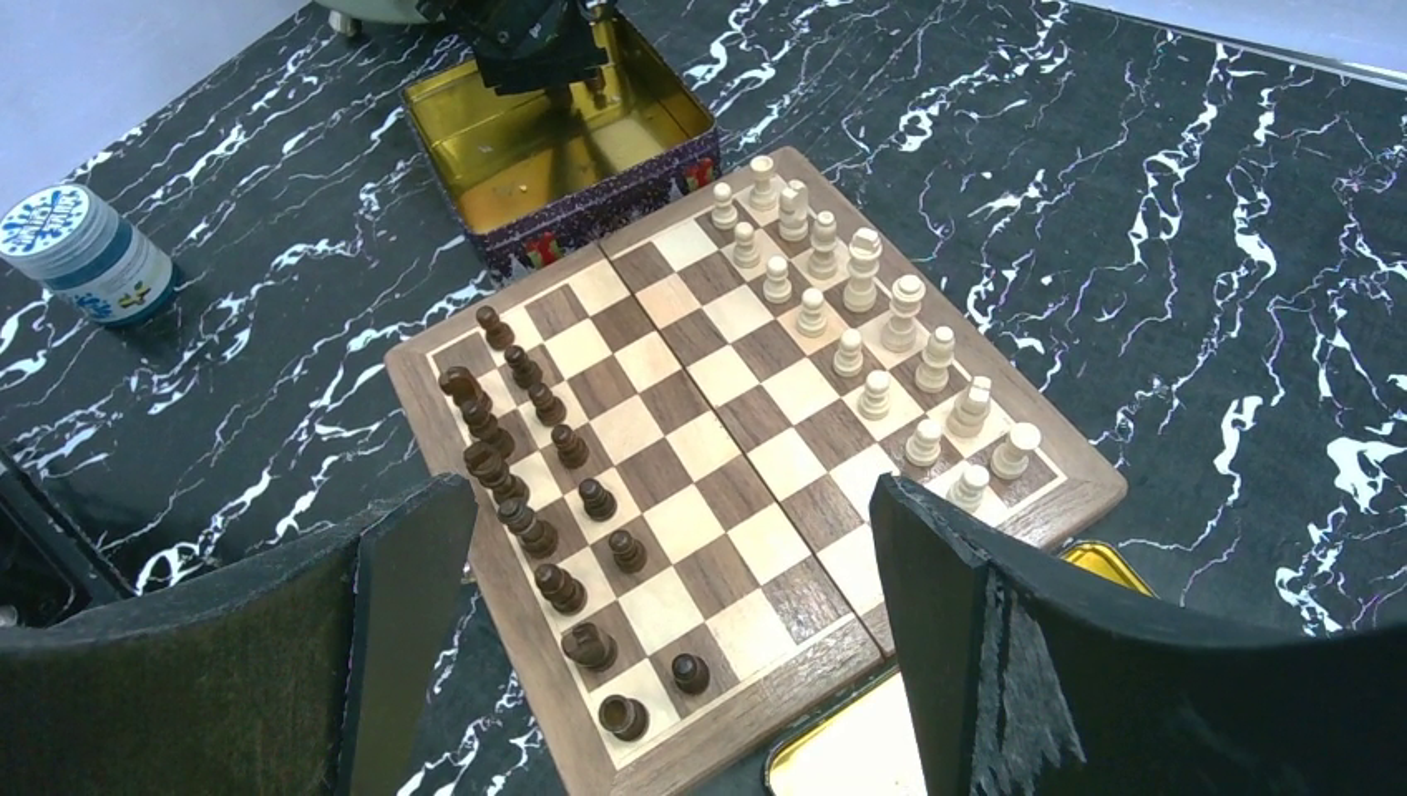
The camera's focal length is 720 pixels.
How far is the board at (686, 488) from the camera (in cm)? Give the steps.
True span ~ 28.3 cm
Endpoints: (485, 596), (978, 333)
Apparent span = sqrt((978 - 485)**2 + (596 - 333)**2) = 559 px
Depth = focal length * true span / apparent span = 720 * 28.3 / 559 = 36.5 cm
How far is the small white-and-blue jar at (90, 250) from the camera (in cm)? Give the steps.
True span ~ 6.3 cm
Endpoints: (60, 295), (117, 213)
Apparent span = sqrt((117 - 60)**2 + (295 - 213)**2) = 100 px
Depth = focal length * true span / apparent span = 720 * 6.3 / 100 = 45.4 cm
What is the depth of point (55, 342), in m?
0.491
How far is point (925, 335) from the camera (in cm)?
38.1
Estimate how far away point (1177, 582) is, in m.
0.332
